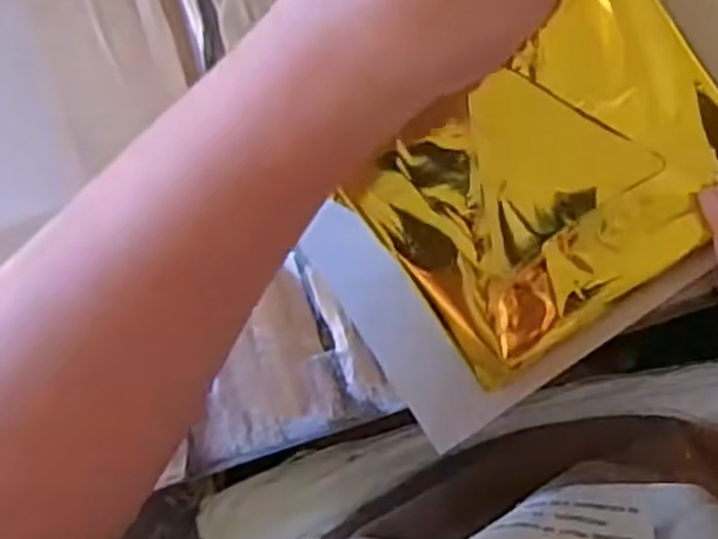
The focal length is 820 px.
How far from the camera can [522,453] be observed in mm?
459

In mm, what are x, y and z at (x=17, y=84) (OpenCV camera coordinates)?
(-141, -79, 376)

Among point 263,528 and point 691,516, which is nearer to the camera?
point 691,516

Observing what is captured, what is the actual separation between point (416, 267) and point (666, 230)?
9.8 cm

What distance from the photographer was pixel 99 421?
0.836ft

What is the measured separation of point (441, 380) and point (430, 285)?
4.1 cm

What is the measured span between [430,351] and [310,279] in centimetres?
5.7

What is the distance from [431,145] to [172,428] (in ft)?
0.429

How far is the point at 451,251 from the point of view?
12.21 inches

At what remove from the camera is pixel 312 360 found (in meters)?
0.342

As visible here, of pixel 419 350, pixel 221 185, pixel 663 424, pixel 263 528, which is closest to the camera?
pixel 221 185

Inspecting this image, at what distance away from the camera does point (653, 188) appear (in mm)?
301

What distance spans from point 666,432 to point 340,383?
0.222 m

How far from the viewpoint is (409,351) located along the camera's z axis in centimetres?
33.1

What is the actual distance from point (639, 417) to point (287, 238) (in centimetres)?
30.3

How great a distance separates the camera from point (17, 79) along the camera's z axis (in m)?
0.375

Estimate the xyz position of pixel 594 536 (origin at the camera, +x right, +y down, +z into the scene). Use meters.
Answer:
(0.100, 0.113, 0.340)

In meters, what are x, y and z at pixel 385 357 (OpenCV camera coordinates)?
(0.012, 0.035, 0.334)

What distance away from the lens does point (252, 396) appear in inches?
13.63

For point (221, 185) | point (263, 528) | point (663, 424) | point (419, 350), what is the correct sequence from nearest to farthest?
point (221, 185), point (419, 350), point (663, 424), point (263, 528)

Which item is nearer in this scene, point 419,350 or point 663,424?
point 419,350

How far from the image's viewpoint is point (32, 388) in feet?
0.773
